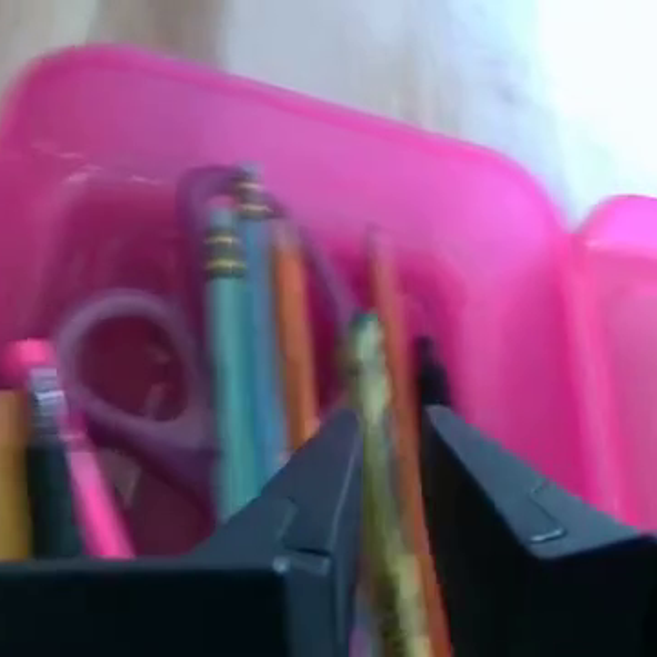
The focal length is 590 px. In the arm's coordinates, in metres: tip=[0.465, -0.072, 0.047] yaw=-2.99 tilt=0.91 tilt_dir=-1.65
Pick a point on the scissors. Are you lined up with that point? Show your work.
Scissors: at (130, 373)
Going straight down, the gripper lands at: (321, 491)
Offset right in the image ≈ -0.049 m
Offset up in the image ≈ 0.025 m
Image right, in the arm's axes = (cos(yaw), sin(yaw)) = (cos(-2.99), sin(-2.99)) = (-0.989, -0.151)
Image up, in the arm's axes = (-sin(yaw), cos(yaw)) = (0.151, -0.989)
Move = offset right · image right + offset up · image up = -0.049 · (-0.989, -0.151) + 0.025 · (0.151, -0.989) = (0.052, -0.017) m
Goal = tip + move = (0.465, -0.072) + (0.052, -0.017) = (0.517, -0.089) m
Distance to move = √(0.052² + (-0.017)²) = 0.055 m
Lined up (within 0.02 m)? 0.055 ≥ 0.02, so no
